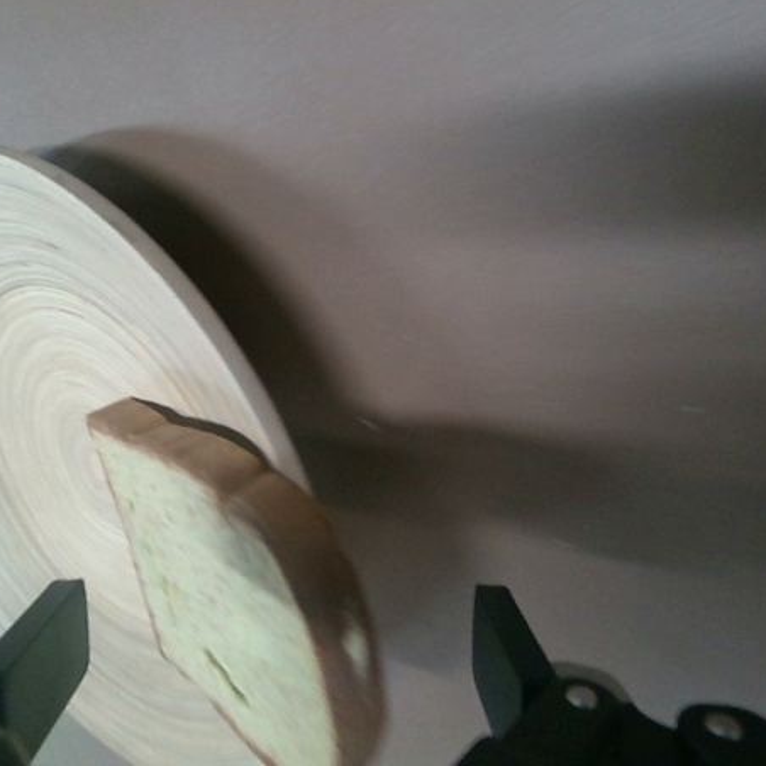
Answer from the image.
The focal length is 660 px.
The distance from the gripper fingertips to the bread at [231, 588] is what?
Answer:
3.7 centimetres.
